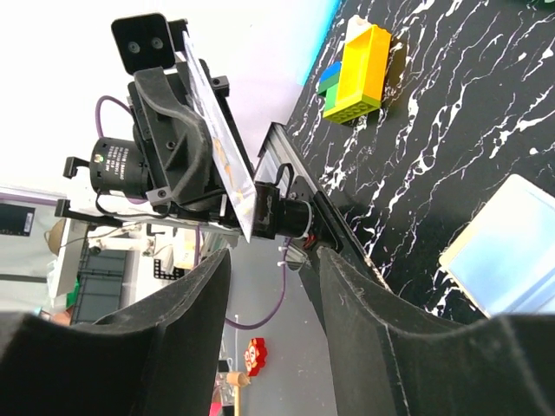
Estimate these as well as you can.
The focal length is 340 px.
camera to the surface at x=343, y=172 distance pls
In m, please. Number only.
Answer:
0.514
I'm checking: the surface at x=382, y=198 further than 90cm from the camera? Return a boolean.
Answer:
false
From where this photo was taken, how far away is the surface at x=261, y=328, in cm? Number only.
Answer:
67.9
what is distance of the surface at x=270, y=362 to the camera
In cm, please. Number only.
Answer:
62.1
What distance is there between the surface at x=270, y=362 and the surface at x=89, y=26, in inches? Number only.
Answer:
26.3
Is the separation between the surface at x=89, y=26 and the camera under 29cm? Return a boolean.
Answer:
false
